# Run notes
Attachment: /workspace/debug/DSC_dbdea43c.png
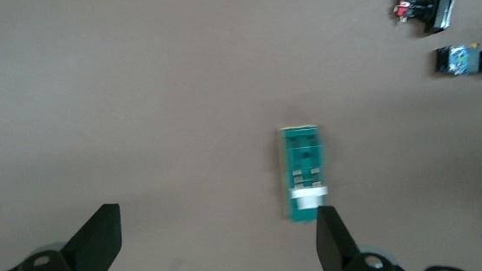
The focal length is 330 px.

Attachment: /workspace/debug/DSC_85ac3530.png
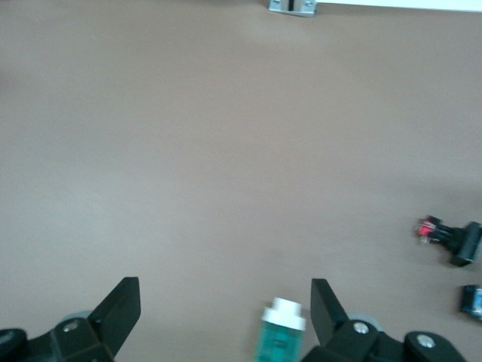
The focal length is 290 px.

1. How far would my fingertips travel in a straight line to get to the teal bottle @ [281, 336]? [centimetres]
approx 18.1 centimeters
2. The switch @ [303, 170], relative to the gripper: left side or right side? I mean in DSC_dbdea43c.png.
Right, judging by the image.
